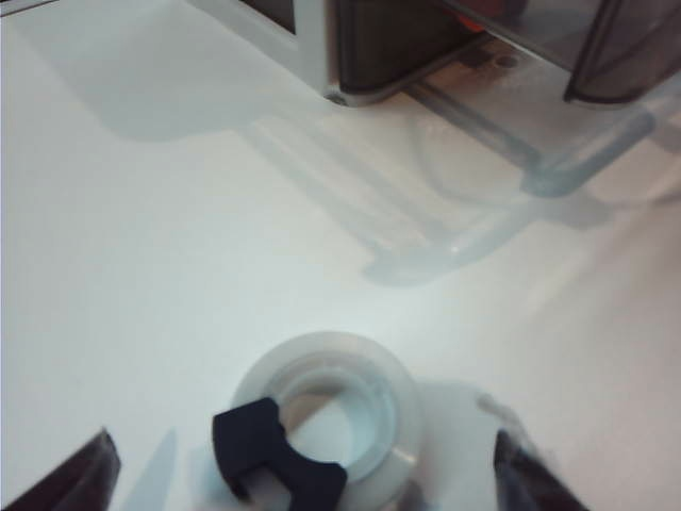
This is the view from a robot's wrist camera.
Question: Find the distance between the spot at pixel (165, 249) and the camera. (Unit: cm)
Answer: 17.0 cm or so.

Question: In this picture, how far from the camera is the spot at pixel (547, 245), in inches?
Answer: 6.7 in.

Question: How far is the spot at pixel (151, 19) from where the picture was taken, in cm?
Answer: About 27.0 cm.

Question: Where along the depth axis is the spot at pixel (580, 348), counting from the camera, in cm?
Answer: Roughly 14.5 cm from the viewpoint.

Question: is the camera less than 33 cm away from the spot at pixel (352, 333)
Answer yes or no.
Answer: Yes.

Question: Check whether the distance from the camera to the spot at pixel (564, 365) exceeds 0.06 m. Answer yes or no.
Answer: Yes.

